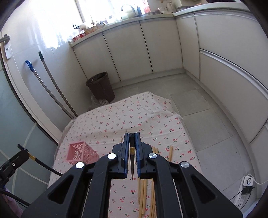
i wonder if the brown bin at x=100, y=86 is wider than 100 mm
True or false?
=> true
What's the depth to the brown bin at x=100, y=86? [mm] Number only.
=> 954
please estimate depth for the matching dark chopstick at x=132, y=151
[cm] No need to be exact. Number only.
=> 12
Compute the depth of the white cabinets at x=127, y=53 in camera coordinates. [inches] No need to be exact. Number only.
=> 39
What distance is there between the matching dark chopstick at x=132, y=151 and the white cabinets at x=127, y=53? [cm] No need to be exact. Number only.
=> 110
